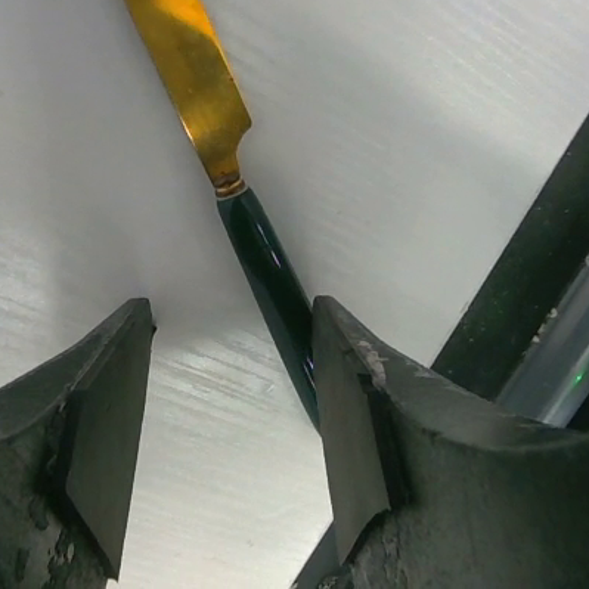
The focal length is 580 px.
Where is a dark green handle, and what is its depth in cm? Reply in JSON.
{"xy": [278, 293], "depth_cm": 14.8}
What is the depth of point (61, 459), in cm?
7.4
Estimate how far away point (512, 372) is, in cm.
18.8
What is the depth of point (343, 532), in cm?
10.7
